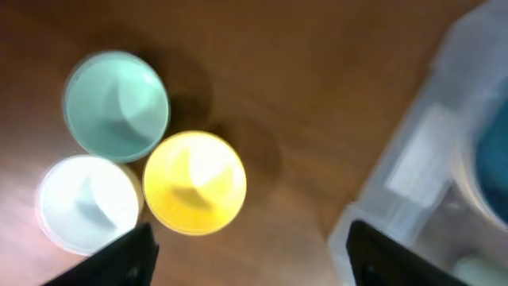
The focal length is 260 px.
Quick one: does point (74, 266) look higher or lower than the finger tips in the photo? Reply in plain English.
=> Point (74, 266) is lower in the photo.
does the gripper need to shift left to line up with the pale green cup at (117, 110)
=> yes
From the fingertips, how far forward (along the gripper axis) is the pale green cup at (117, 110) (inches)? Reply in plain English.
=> The along-axis distance from the fingertips to the pale green cup at (117, 110) works out to 9.9 in.
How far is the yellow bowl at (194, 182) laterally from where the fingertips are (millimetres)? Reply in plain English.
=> Relative to the jaws, the side-to-side position of the yellow bowl at (194, 182) is 80 mm to the left.
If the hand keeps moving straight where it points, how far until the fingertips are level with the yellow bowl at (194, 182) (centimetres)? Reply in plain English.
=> The yellow bowl at (194, 182) lies ahead of the gripper tips, along the gripper axis, by 21.6 cm.
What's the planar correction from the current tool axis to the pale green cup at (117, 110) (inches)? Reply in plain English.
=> To line the gripper up with the pale green cup at (117, 110) in its own frame, it should move 7.2 in to the left and 1.5 in down.
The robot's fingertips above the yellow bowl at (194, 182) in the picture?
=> No.
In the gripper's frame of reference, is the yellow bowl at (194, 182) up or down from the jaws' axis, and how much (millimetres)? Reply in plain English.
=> In the gripper's frame, the vertical correction needed to align with the yellow bowl at (194, 182) is 126 mm down.
